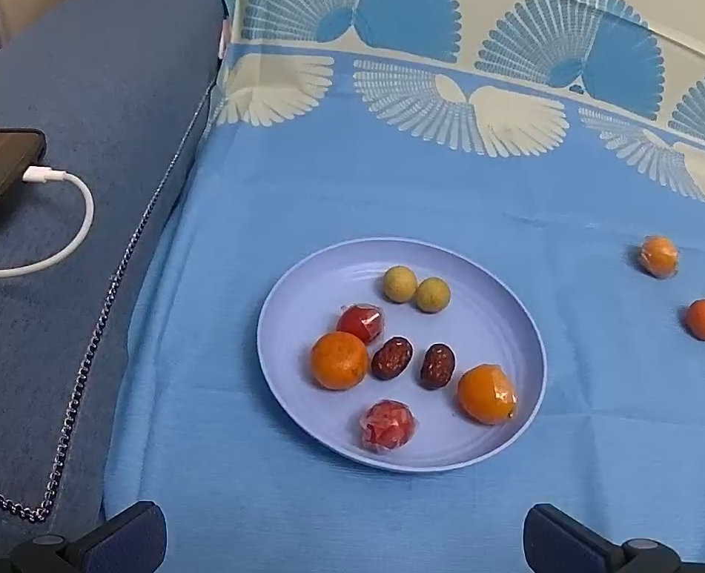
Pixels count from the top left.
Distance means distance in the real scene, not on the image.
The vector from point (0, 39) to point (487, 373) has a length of 1007 mm.
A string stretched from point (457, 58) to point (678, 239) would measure 349 mm.
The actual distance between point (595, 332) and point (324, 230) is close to 246 mm.
